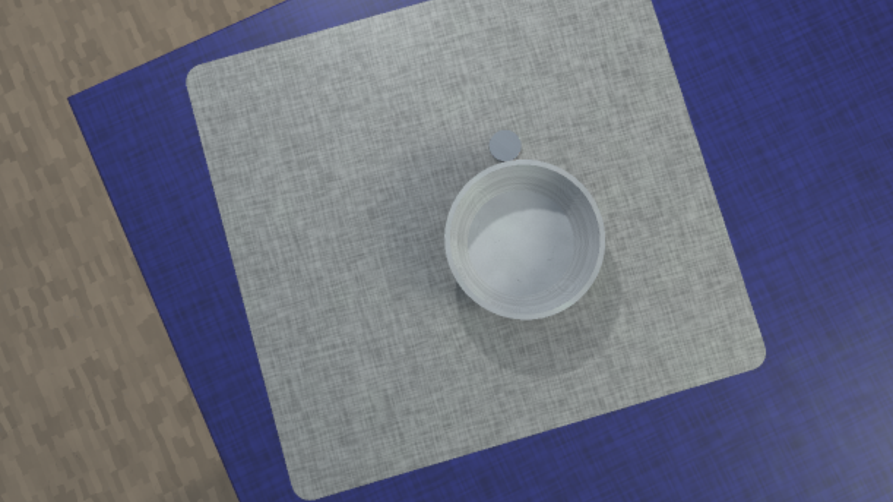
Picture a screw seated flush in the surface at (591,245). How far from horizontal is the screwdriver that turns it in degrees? Roughly 25 deg
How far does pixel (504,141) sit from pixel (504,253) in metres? Roughly 0.078 m
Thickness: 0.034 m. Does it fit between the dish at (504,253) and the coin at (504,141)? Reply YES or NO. NO
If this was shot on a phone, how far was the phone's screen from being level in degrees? Roughly 5 deg
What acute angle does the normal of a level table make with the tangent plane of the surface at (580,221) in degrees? Roughly 28 deg
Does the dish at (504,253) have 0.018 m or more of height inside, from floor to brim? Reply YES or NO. YES
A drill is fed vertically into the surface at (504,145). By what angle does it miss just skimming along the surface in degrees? Roughly 90 deg
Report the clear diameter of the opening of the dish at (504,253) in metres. Roughly 0.098 m
